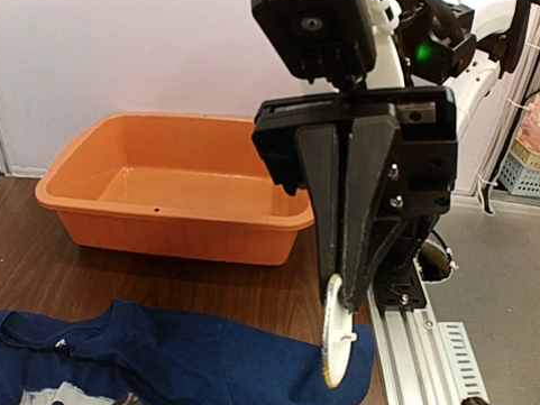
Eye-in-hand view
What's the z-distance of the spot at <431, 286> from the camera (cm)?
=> Approximately 49.1 cm
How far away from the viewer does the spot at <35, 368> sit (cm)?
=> Approximately 33.9 cm
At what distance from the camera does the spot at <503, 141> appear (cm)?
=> Approximately 62.0 cm
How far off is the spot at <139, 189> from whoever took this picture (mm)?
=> Approximately 632 mm
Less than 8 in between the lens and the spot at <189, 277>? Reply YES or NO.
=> NO
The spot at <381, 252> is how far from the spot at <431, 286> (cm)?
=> Approximately 38.0 cm
